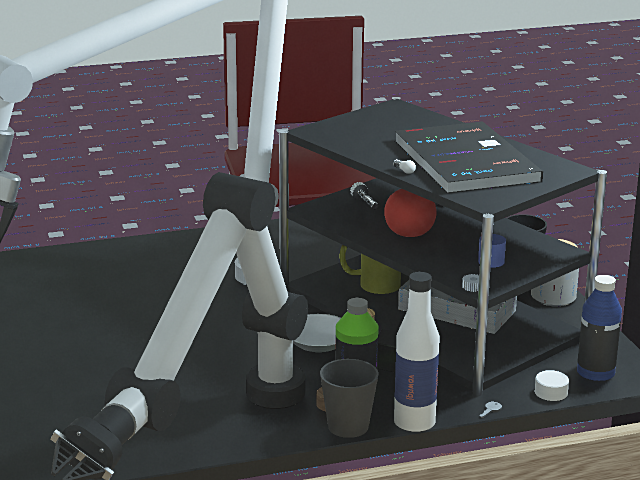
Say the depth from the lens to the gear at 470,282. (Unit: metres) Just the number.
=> 2.1
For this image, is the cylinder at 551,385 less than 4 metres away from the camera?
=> Yes
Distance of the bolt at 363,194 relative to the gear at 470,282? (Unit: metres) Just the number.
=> 0.3
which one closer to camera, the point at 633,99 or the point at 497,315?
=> point at 497,315
